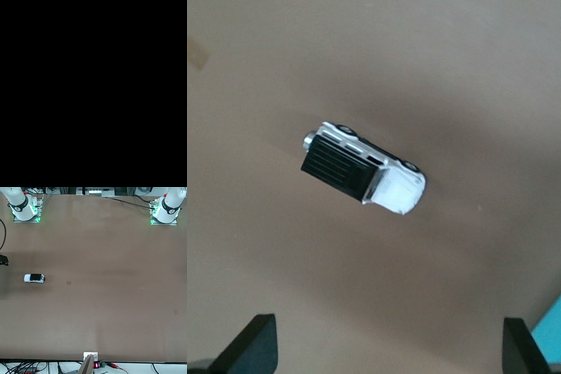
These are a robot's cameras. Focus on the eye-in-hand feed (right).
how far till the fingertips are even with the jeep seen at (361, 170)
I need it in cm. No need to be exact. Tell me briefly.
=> 21 cm in the pointing direction.
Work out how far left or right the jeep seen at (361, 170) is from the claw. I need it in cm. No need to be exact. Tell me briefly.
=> From here, 4 cm to the left.
